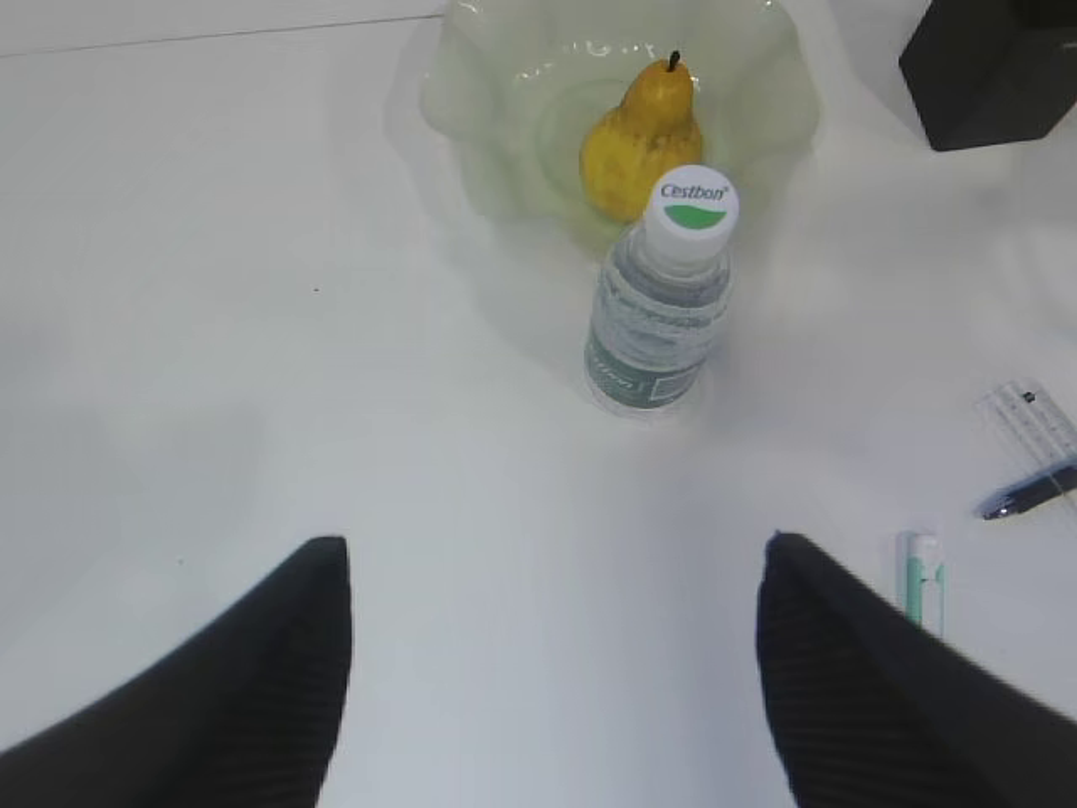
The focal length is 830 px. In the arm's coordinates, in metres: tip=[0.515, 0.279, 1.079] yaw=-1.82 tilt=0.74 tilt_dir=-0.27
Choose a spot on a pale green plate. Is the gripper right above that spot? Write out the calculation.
Pale green plate: at (487, 101)
Going straight down, the gripper lands at: (531, 666)
Error right in the picture ≈ -0.032 m
Error up in the picture ≈ 0.316 m
Picture right, in the arm's axes = (cos(yaw), sin(yaw)) = (cos(-1.82), sin(-1.82)) = (-0.247, -0.969)
Picture up, in the arm's axes = (-sin(yaw), cos(yaw)) = (0.969, -0.247)
Move = error right × picture right + error up × picture up = -0.032 × (-0.247, -0.969) + 0.316 × (0.969, -0.247) = (0.314, -0.047) m
New position = tip + move = (0.515, 0.279) + (0.314, -0.047) = (0.829, 0.232) m
Distance to move = √(0.314² + (-0.047)²) = 0.317 m
Lined up (within 0.02 m)? 0.317 ≥ 0.02, so no
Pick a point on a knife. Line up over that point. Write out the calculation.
Knife: at (917, 581)
Going straight down, the gripper lands at: (531, 666)
Error right in the picture ≈ 0.189 m
Error up in the picture ≈ 0.042 m
Picture right, in the arm's axes = (cos(yaw), sin(yaw)) = (cos(-1.82), sin(-1.82)) = (-0.247, -0.969)
Picture up, in the arm's axes = (-sin(yaw), cos(yaw)) = (0.969, -0.247)
Move = error right × picture right + error up × picture up = 0.189 × (-0.247, -0.969) + 0.042 × (0.969, -0.247) = (-0.006, -0.194) m
New position = tip + move = (0.515, 0.279) + (-0.006, -0.194) = (0.509, 0.085) m
Distance to move = √((-0.006)² + (-0.194)²) = 0.194 m
Lined up to begin with (within 0.02 m)? 0.194 ≥ 0.02, so no
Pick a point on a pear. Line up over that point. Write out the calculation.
Pear: at (641, 133)
Going straight down, the gripper lands at: (531, 666)
Error right in the picture ≈ 0.053 m
Error up in the picture ≈ 0.260 m
Picture right, in the arm's axes = (cos(yaw), sin(yaw)) = (cos(-1.82), sin(-1.82)) = (-0.247, -0.969)
Picture up, in the arm's axes = (-sin(yaw), cos(yaw)) = (0.969, -0.247)
Move = error right × picture right + error up × picture up = 0.053 × (-0.247, -0.969) + 0.260 × (0.969, -0.247) = (0.239, -0.116) m
New position = tip + move = (0.515, 0.279) + (0.239, -0.116) = (0.754, 0.163) m
Distance to move = √(0.239² + (-0.116)²) = 0.266 m
Lined up to begin with (within 0.02 m)? 0.266 ≥ 0.02, so no
